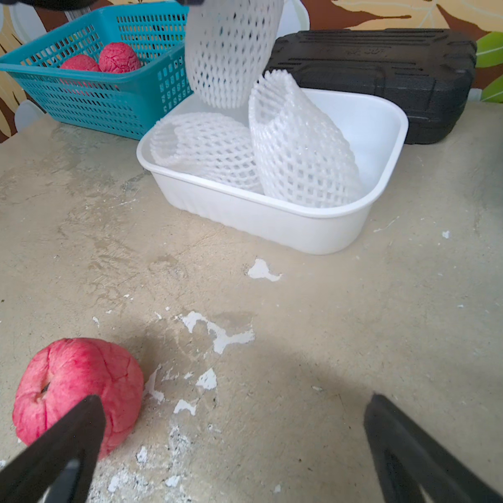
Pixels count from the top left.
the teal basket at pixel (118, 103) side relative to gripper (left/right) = left
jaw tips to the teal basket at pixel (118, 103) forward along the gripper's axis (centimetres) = 34.8
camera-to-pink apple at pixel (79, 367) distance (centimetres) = 16.2
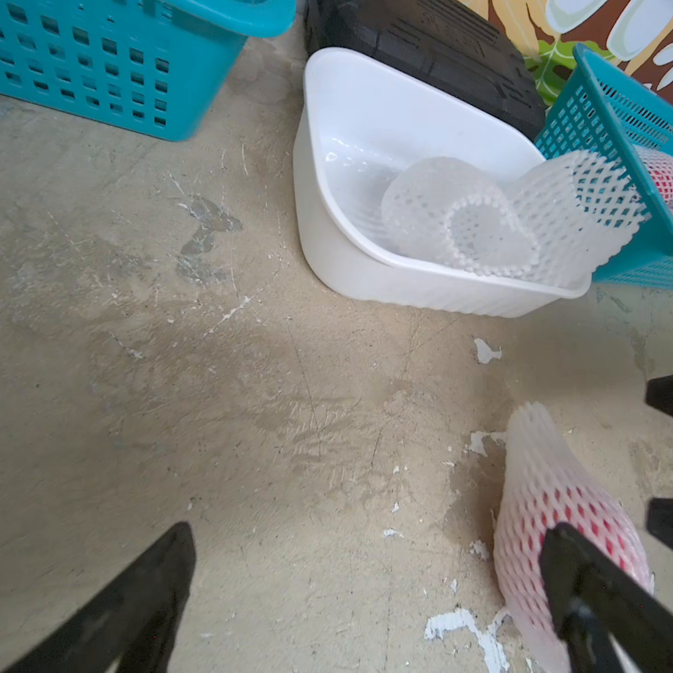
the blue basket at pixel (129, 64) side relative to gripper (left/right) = left
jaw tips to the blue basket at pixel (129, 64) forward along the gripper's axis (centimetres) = 15.5
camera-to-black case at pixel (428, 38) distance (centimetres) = 32.2
